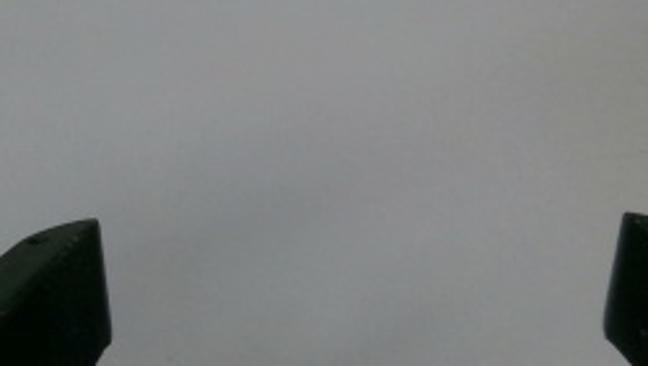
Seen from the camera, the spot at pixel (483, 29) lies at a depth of 293mm.
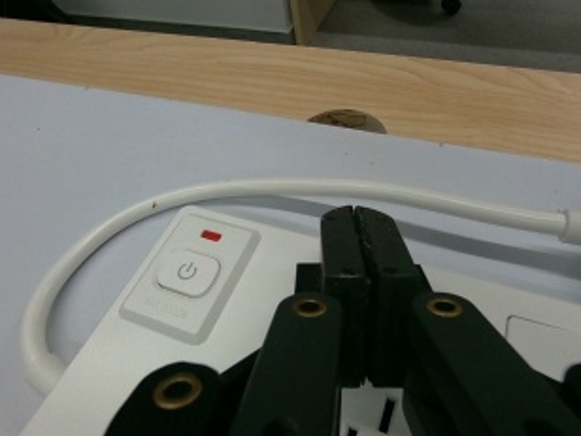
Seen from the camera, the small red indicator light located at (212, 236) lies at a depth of 130mm.
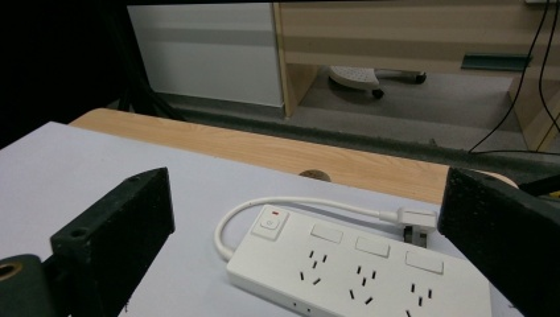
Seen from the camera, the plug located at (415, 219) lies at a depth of 277mm.
